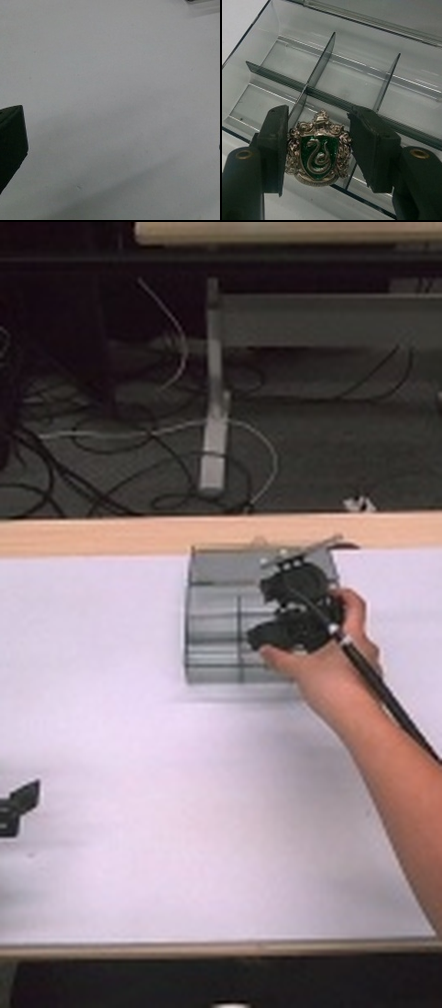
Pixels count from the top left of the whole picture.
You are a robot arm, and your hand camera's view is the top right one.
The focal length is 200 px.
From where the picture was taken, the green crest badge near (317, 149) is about 8.6 centimetres away.
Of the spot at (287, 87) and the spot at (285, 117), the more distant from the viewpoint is the spot at (287, 87).
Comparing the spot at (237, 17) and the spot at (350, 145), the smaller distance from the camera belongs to the spot at (350, 145).
